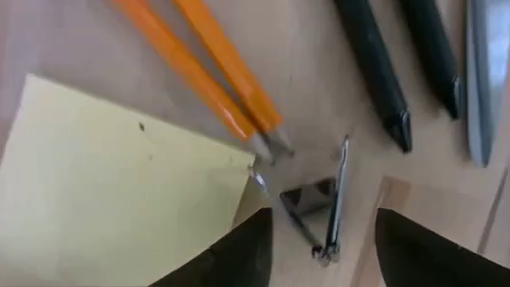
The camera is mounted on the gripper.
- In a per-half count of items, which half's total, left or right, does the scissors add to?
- Right
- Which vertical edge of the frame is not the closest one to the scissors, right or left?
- Left
